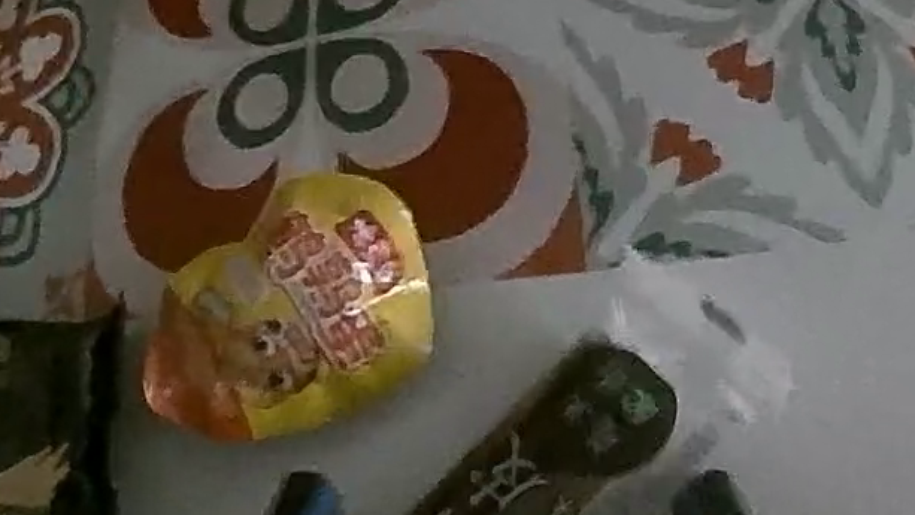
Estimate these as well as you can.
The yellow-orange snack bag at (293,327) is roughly 1.2 inches across.
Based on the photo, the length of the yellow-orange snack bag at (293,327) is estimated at 1.8 inches.
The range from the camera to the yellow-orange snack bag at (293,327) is 5.0 inches.
